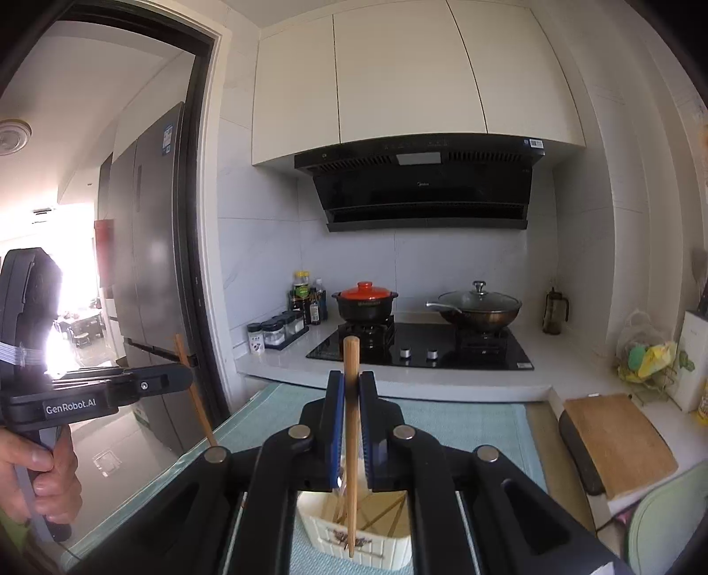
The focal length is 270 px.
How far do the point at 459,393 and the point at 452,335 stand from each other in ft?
1.273

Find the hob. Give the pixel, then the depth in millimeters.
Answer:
(420, 345), 954 millimeters

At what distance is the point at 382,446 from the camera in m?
0.076

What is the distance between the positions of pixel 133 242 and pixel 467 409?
148.5cm

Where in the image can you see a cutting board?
[615, 438]

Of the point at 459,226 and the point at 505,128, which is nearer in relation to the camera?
the point at 505,128

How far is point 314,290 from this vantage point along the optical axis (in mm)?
1280

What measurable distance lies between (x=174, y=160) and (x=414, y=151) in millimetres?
871

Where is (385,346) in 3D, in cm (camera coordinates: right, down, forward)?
(12.8, 14.4, 96.9)

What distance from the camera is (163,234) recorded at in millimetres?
847

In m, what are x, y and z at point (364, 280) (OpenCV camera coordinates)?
(0.071, -0.123, 1.300)

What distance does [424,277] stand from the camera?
1.204 meters

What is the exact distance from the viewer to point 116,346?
187.1cm

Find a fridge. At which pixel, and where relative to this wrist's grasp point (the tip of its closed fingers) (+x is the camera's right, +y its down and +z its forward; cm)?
(146, 283), offset (-90.4, -13.8, 83.1)

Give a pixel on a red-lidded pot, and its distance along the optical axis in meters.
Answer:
(365, 301), 0.950 meters

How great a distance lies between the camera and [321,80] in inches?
29.95

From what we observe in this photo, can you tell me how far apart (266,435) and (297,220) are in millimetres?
1042

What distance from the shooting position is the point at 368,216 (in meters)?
1.133

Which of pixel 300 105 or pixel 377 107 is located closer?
pixel 377 107

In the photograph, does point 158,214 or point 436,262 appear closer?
point 158,214

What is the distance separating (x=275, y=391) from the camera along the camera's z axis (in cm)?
80.3
